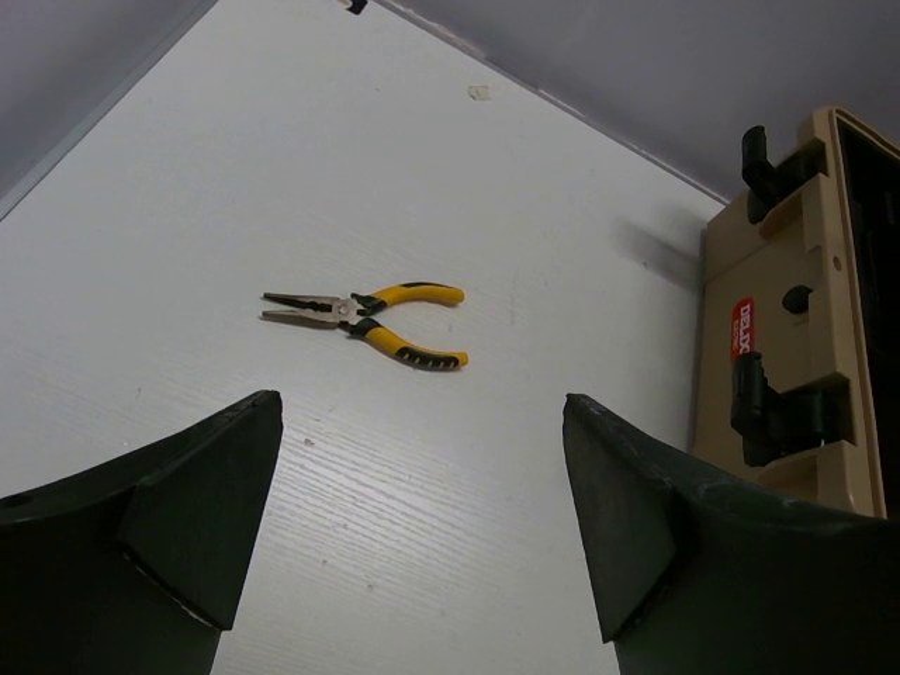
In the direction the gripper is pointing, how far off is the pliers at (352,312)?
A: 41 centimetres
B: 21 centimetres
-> B
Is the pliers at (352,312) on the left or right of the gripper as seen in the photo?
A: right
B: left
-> B
